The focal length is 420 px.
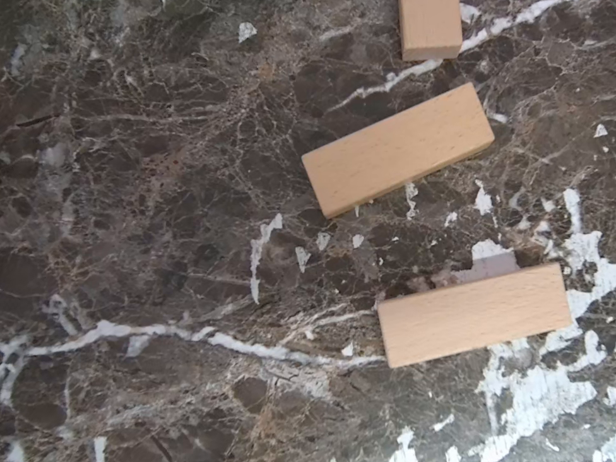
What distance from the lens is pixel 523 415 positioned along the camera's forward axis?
191mm

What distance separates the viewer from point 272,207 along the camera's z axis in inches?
8.73

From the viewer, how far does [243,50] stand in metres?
0.232

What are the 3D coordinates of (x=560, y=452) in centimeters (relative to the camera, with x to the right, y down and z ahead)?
(12.4, 10.3, 18.6)

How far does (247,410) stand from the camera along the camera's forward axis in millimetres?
213

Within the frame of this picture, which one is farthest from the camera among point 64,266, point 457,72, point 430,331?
point 64,266

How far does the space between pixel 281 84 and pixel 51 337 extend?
0.161 metres

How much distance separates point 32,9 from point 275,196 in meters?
0.151

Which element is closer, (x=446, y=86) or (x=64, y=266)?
(x=446, y=86)

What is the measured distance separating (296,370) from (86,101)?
0.163m

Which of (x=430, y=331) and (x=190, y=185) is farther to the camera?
(x=190, y=185)

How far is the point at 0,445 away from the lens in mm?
231

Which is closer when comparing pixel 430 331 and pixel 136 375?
pixel 430 331

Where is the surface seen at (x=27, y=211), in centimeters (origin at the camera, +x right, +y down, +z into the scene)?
(-13.3, -0.8, 24.0)

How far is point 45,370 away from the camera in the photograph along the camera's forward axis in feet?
0.758

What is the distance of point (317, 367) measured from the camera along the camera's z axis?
21.0 cm

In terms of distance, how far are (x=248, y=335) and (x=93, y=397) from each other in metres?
0.078

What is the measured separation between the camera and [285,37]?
0.753 feet

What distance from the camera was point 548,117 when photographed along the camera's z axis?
202 millimetres

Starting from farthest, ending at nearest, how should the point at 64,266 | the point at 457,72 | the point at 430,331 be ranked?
the point at 64,266
the point at 457,72
the point at 430,331

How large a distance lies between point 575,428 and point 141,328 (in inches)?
8.64

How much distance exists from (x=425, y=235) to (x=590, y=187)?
0.291 ft

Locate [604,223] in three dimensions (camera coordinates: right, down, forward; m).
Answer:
(0.151, -0.004, 0.192)
